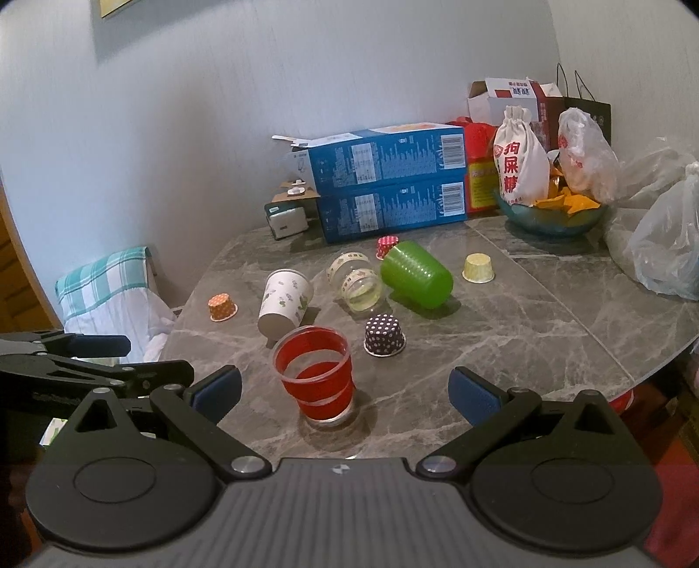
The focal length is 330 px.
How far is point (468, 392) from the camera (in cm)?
11.0
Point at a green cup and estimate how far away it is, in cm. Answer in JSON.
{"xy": [411, 271], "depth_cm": 40.8}
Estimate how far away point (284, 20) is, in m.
0.618
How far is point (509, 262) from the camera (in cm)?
48.3
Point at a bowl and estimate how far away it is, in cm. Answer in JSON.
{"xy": [540, 221], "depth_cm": 48.3}
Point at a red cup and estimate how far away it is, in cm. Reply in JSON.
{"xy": [314, 355], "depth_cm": 31.4}
